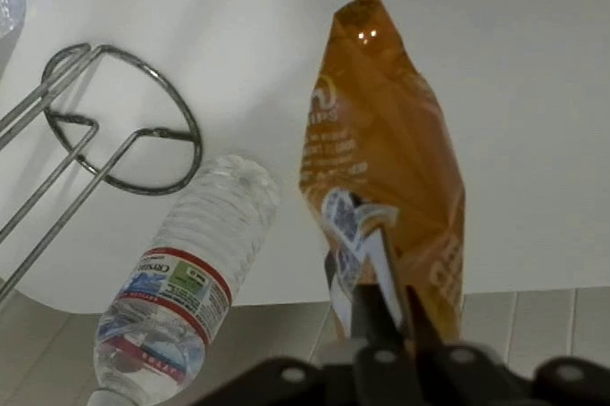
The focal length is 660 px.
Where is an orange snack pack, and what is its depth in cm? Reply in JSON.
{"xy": [383, 187], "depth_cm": 16.3}
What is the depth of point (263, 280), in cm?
54.9
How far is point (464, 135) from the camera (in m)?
0.378
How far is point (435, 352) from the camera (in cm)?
12.9
